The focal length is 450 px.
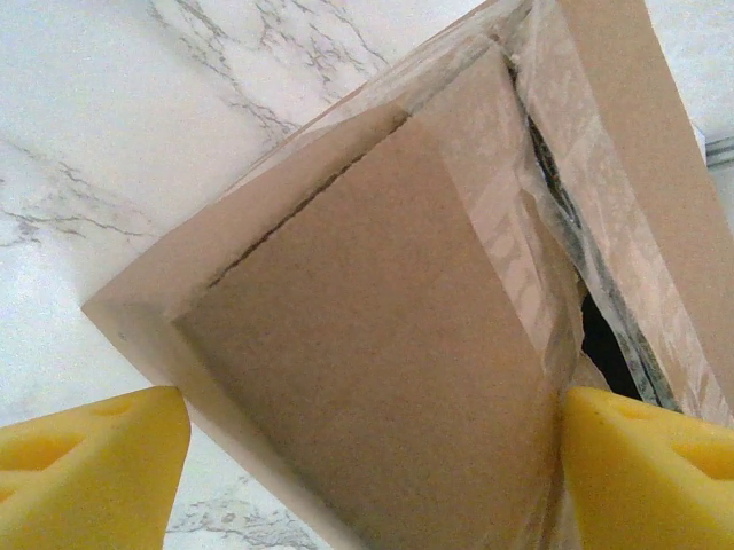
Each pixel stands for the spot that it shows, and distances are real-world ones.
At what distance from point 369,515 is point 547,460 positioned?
0.040 m

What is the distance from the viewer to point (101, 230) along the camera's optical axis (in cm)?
18.2

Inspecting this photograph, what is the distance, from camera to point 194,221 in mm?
193

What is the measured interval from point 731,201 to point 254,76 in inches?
30.01

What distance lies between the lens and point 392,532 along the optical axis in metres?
0.072

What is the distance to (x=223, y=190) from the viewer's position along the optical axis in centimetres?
21.4

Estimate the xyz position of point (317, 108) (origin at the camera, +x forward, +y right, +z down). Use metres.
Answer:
(0.252, -0.027, -0.093)

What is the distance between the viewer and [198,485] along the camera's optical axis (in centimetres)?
19.4

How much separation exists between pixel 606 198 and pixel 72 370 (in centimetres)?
18.8

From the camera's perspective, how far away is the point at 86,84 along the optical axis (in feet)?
0.602

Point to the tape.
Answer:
[506, 219]

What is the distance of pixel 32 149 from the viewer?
6.71 inches

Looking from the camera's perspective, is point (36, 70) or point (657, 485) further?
point (36, 70)

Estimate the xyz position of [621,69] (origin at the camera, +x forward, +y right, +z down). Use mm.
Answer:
(105, 61, -48)

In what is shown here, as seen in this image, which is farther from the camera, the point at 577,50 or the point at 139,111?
the point at 139,111

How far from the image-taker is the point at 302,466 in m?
0.066

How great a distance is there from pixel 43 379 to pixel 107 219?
0.066 meters

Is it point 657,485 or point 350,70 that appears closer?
point 657,485
